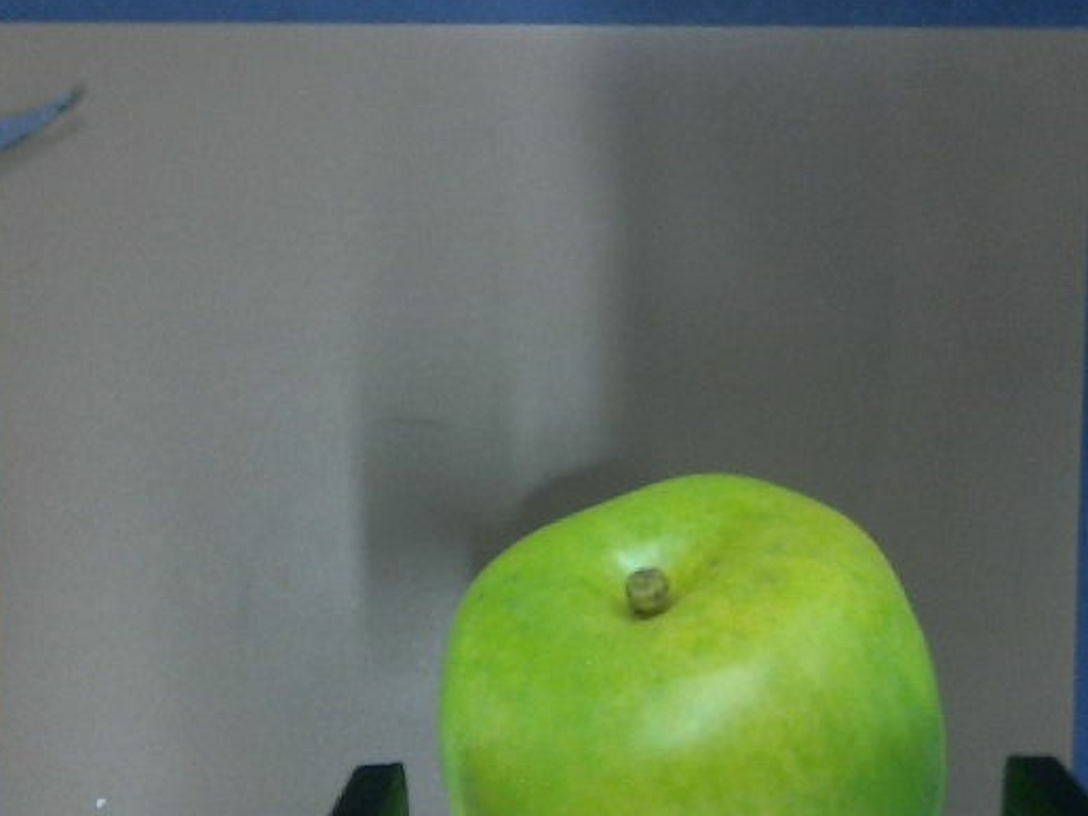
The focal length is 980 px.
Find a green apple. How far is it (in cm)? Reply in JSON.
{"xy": [694, 734], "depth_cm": 13.6}
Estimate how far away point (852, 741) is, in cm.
14.0
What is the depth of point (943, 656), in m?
0.20
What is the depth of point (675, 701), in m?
0.14
